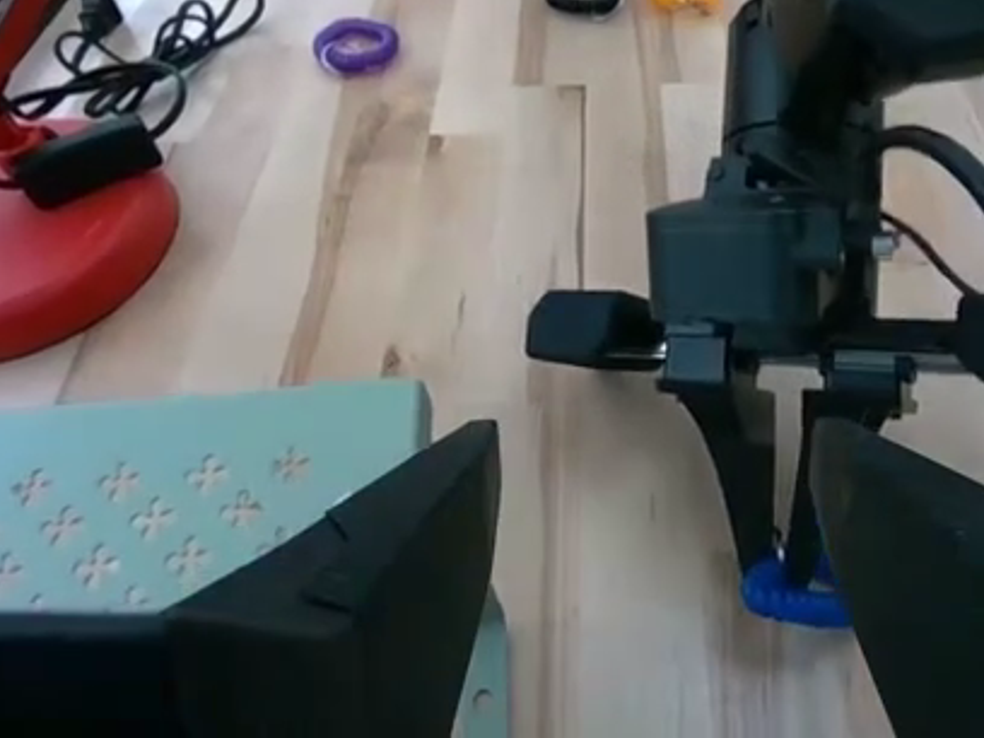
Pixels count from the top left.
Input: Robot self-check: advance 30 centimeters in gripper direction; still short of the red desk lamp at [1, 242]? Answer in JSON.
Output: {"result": false}
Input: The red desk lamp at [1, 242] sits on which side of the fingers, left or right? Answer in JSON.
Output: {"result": "left"}
